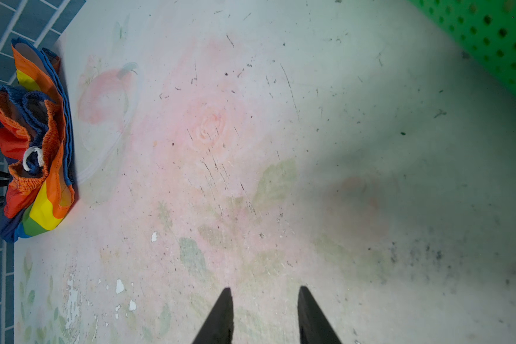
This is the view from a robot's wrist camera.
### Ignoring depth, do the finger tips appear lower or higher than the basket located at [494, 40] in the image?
lower

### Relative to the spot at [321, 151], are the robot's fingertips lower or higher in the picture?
lower

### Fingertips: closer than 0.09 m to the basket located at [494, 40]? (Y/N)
N

